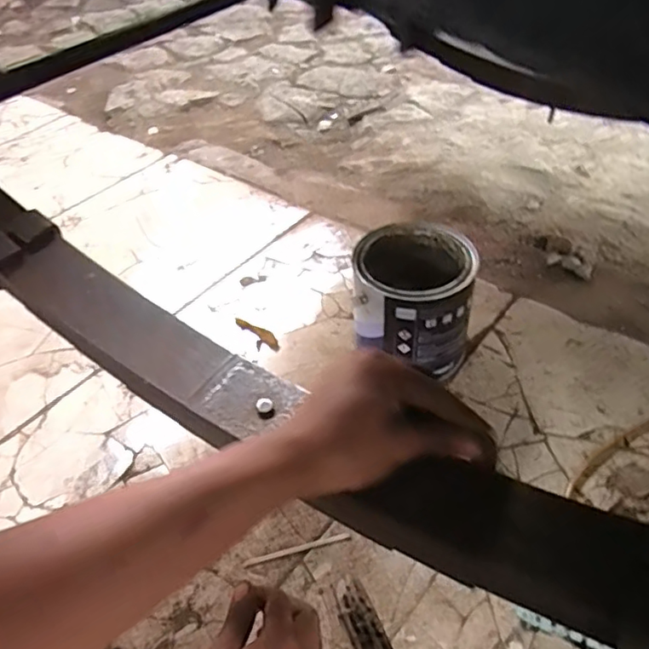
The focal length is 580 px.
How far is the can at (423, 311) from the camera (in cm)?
75.9
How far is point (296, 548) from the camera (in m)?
0.63
